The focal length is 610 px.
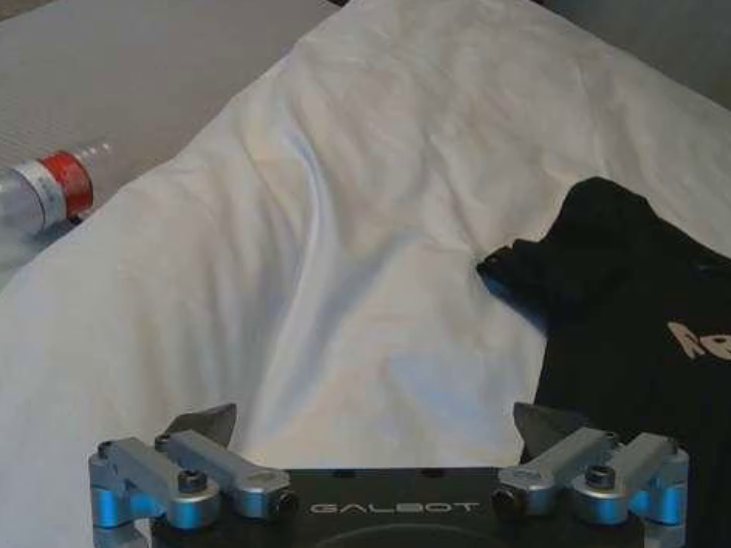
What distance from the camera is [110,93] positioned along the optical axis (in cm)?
85.3

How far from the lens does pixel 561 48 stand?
1.226 m

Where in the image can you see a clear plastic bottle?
(6, 202)

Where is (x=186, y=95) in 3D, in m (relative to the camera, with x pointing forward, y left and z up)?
(0.931, 0.276, 0.276)

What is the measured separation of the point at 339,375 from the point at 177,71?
2.514 ft

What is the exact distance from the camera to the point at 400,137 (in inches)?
24.75

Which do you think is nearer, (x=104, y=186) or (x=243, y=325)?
(x=243, y=325)

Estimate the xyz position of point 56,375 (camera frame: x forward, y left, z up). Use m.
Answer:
(0.269, 0.139, -0.046)

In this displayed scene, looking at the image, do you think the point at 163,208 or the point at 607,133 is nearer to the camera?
the point at 163,208

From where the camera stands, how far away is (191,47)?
1064 millimetres

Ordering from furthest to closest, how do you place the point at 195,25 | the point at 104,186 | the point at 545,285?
1. the point at 195,25
2. the point at 104,186
3. the point at 545,285

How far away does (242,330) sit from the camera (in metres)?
0.359

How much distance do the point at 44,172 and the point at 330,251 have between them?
30.9cm

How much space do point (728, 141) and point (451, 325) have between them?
3.422 feet

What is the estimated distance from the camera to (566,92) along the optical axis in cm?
98.0

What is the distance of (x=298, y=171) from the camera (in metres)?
0.508

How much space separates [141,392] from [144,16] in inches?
39.78

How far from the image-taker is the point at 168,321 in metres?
0.321
